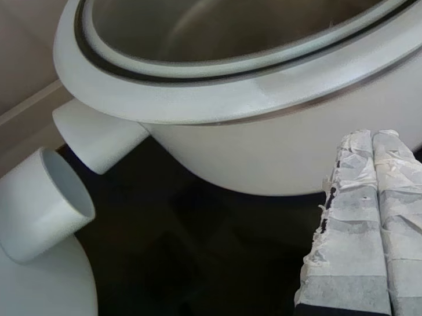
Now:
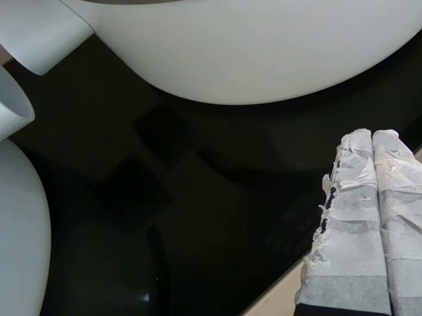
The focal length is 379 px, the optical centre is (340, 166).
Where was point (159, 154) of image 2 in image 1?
[199, 240]
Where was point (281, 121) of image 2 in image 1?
[313, 210]
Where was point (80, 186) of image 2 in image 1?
[125, 269]
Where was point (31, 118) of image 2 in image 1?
[92, 217]
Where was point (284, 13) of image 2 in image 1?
[321, 126]
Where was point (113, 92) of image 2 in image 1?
[157, 178]
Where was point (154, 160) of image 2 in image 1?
[194, 245]
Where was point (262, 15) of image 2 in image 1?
[302, 129]
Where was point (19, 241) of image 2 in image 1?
out of view
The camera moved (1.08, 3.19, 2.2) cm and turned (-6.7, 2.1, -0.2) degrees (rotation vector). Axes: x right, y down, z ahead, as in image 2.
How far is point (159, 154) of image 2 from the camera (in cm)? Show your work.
In image 1: (199, 240)
Lens distortion: small
Without the rotation = (199, 240) rotated by (6.7, -2.1, 0.2) degrees = (185, 195)
Disparity in y = 195 - 154 = 41 px
Pixels from centre = 195 - 166 = 29 px
Depth = (focal length · move down - pixels from centre · move ahead) / disparity = (379 · 3.19 - 29 · 2.2) / 41 = (1209.01 - 63.8) / 41 = 1145.21 / 41 = 27.9 cm
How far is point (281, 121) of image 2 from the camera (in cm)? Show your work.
In image 1: (313, 210)
Lens distortion: small
Without the rotation = (313, 210) rotated by (6.7, -2.1, 0.2) degrees = (299, 165)
Disparity in y = 165 - 121 = 44 px
Pixels from centre = 165 - 166 = -1 px
Depth = (focal length · move down - pixels from centre · move ahead) / disparity = (379 · 3.19 - (-1) · 2.2) / 44 = (1209.01 - (-2.2)) / 44 = 1211.21 / 44 = 27.5 cm
